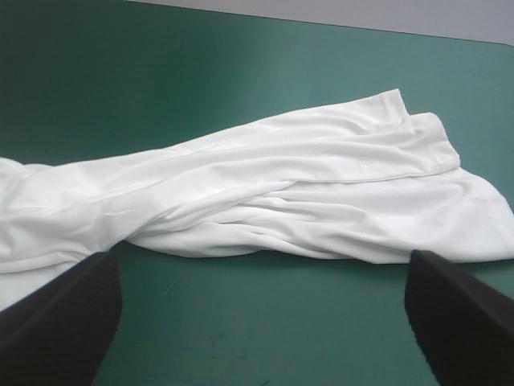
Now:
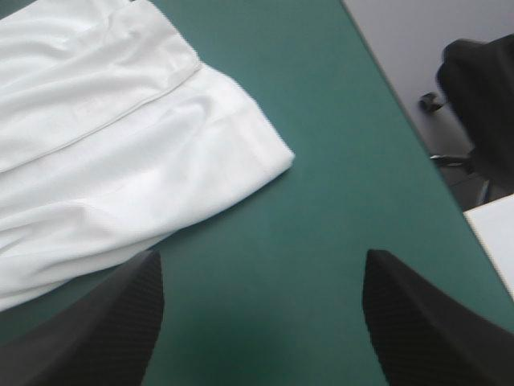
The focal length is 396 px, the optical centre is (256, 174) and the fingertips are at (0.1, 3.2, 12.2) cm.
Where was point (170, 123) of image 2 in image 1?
[430, 191]
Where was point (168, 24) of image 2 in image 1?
[444, 132]
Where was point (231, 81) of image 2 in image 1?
[486, 181]
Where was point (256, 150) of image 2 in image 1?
[502, 230]
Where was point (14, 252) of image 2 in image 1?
[312, 222]
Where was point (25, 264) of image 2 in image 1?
[319, 231]
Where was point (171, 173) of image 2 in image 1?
[427, 220]
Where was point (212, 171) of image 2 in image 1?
[464, 228]
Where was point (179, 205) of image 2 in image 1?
[434, 239]
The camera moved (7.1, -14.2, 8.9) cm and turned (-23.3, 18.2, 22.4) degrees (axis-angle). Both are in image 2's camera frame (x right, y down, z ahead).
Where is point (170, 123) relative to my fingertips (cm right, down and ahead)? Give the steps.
In image 1: (430, 191)
Lens distortion: small
With the camera's turn undone = (430, 191) rotated by (23.3, -18.2, -22.4) degrees = (266, -15)
Parallax in y = -15 − 123 = -138 px
Pixels from centre = -15 − 174 = -189 px
Depth = (focal length × move down − pixels from centre × move ahead) / parallax = (396 × (-14.2) − (-189) × 8.9) / (-138) = (-5623.2 − (-1682.1)) / (-138) = -3941.1 / (-138) = 28.6 cm
Right of the camera = (x − centre x) × depth / focal length = (170 − 256) × 28.6 / 396 = -6.2 cm
Down from the camera = (y − centre y) × depth / focal length = (123 − 174) × 28.6 / 396 = -3.7 cm
Offset = (right, down, depth) − fingertips = (-6.2, -3.7, 28.6) − (0.1, 3.2, 12.2) = (-6.3, -6.9, 16.4) cm
Is that point where the fingertips would close? no
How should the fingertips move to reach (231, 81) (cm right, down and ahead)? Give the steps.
In image 1: (486, 181)
Lens distortion: small
With the camera's turn undone = (486, 181) rotated by (23.3, -18.2, -22.4) degrees = (312, -43)
Parallax in y = -43 − 81 = -124 px
Pixels from centre = -43 − 174 = -217 px
Depth = (focal length × move down − pixels from centre × move ahead) / parallax = (396 × (-14.2) − (-217) × 8.9) / (-124) = (-5623.2 − (-1931.3)) / (-124) = -3691.9 / (-124) = 29.8 cm
Right of the camera = (x − centre x) × depth / focal length = (231 − 256) × 29.8 / 396 = -1.9 cm
Down from the camera = (y − centre y) × depth / focal length = (81 − 174) × 29.8 / 396 = -7.0 cm
Offset = (right, down, depth) − fingertips = (-1.9, -7.0, 29.8) − (0.1, 3.2, 12.2) = (-2.0, -10.2, 17.6) cm
Is that point where the fingertips would close? no
